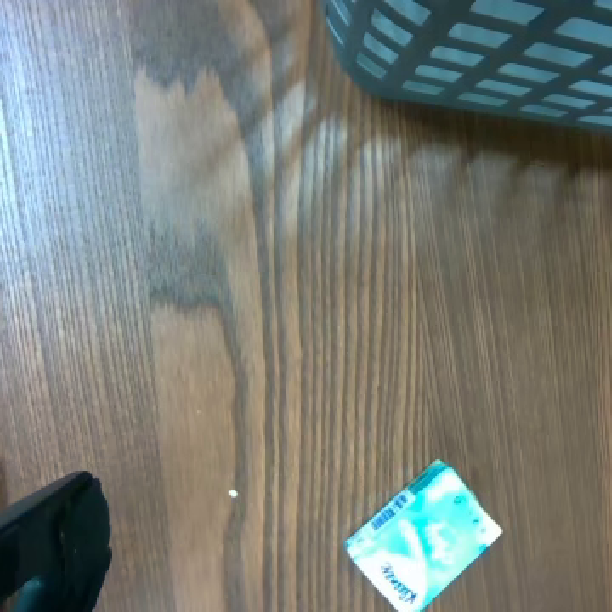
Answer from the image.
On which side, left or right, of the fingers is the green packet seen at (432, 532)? Right.
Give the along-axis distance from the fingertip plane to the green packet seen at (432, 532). 150 millimeters.
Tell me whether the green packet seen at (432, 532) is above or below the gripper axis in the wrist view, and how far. Down: 176 millimeters.
